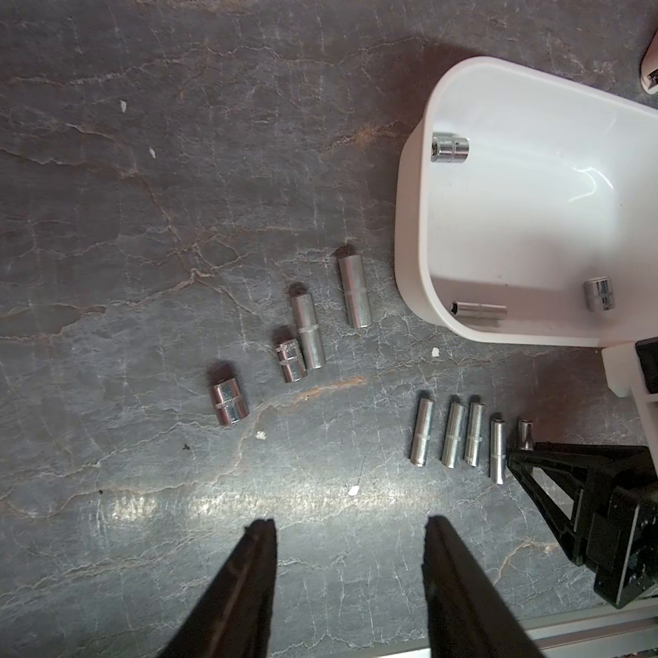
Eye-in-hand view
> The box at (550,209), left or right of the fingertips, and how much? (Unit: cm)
18 cm right, approximately.
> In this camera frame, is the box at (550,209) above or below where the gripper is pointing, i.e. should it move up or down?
Up in the wrist-cam view.
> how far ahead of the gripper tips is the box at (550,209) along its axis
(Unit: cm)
Roughly 27 cm.
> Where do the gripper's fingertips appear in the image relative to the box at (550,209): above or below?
In the image, the gripper's fingertips are below the box at (550,209).
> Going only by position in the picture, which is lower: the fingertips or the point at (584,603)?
In the picture, the point at (584,603) appears lower than the fingertips.
